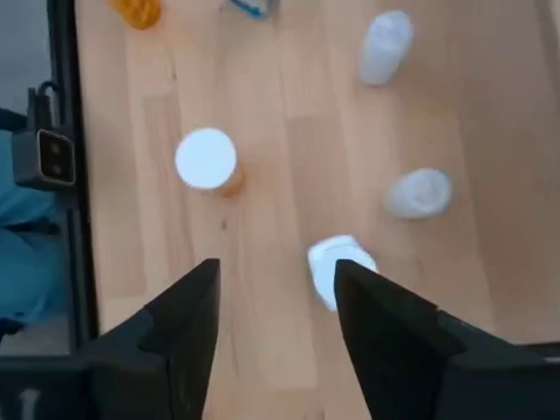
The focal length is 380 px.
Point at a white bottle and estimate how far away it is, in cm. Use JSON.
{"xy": [387, 42], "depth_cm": 26.6}
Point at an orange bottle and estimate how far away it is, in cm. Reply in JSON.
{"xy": [143, 20], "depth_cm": 34.7}
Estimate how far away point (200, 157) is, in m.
0.273
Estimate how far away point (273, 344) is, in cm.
32.0
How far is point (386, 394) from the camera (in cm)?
8.0
